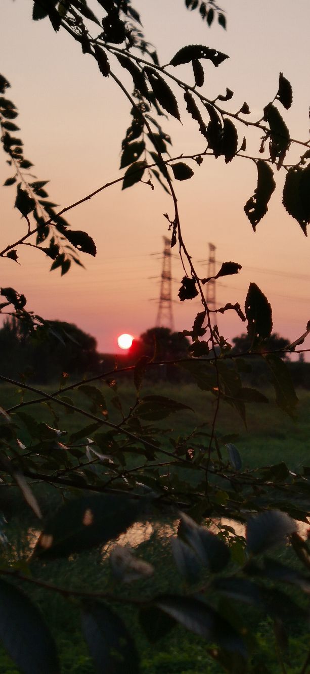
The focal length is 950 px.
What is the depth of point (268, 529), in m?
0.536
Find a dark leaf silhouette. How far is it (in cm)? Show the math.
Pixel: (202, 621)
Edge pixels: (160, 596), (245, 649)
Span in the image = sqrt((245 - 160)^2 + (649 - 596)^2) = 100 px
Physical span: about 4.9 cm
Distance = focal length * physical span / span in the image = 950 * 4.9 / 100 = 46.5 cm
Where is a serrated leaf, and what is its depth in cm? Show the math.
Pixel: (86, 525)
Edge pixels: (34, 550), (140, 502)
Span in the image = sqrt((140 - 34)^2 + (550 - 502)^2) = 116 px
Physical span: about 6.2 cm
Distance = focal length * physical span / span in the image = 950 * 6.2 / 116 = 50.8 cm
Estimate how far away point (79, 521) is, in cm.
50.1
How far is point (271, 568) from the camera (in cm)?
49.8
